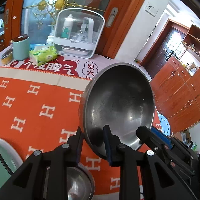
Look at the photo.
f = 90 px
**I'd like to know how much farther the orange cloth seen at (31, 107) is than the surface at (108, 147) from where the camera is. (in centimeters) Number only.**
18.1

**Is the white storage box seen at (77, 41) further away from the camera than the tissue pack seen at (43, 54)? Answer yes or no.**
yes

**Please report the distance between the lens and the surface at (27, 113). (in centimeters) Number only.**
24.2

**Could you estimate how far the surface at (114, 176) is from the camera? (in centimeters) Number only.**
22.5

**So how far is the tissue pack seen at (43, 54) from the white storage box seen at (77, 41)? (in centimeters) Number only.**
19.1

